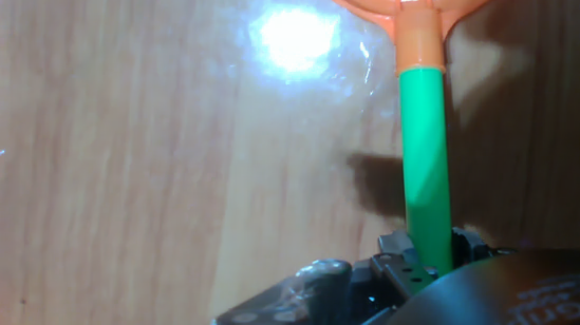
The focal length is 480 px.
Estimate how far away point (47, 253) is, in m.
0.304
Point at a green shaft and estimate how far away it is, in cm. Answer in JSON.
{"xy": [421, 80], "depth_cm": 18.5}
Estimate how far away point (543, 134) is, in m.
0.270
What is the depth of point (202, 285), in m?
0.302
